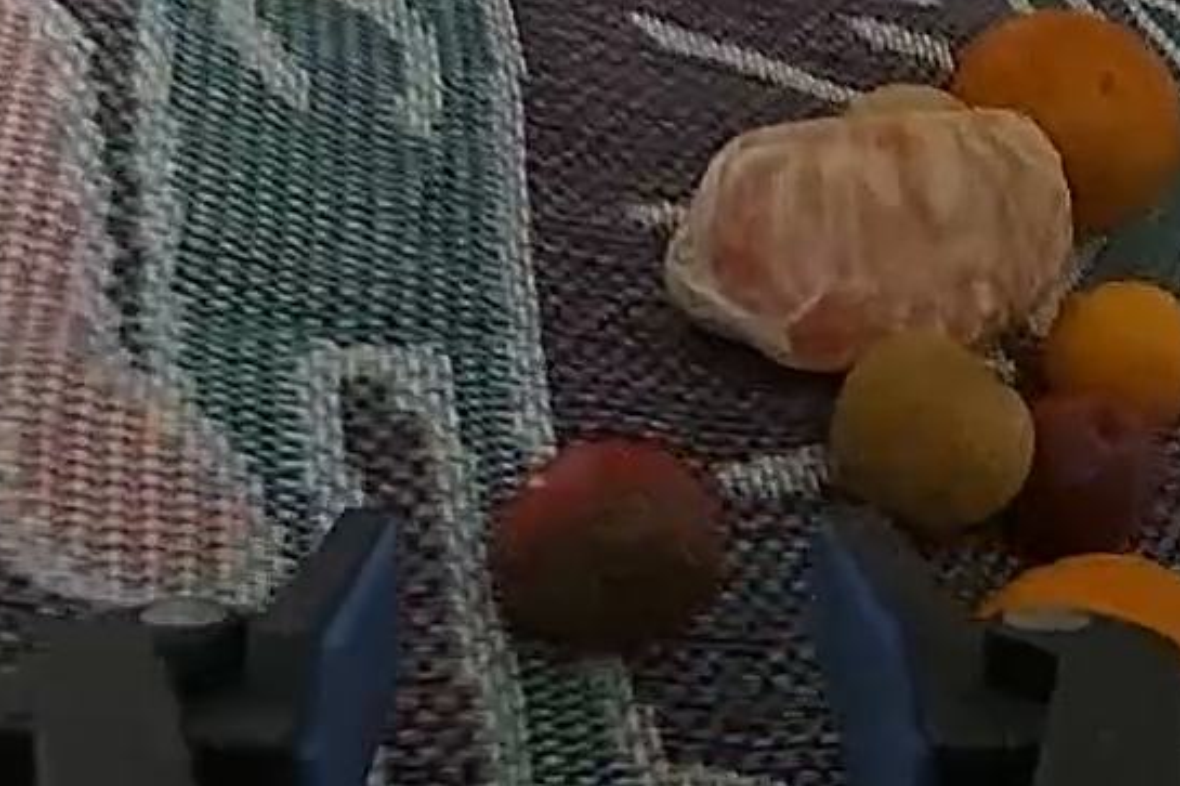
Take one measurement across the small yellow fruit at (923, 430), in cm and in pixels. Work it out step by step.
True size: about 2.8 cm
Edge pixels: (844, 385), (1021, 486)
Size in pixels = sqrt((1021 - 844)^2 + (486 - 385)^2) = 204 px
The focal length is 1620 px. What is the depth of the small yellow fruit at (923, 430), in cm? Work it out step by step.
Distance = focal length * true size / size in pixels = 1620 * 2.8 / 204 = 22.2 cm
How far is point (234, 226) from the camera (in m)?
0.216
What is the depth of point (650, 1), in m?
0.294
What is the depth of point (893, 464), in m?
0.209
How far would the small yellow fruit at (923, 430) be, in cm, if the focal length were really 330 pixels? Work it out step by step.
Distance = focal length * true size / size in pixels = 330 * 2.8 / 204 = 4.5 cm
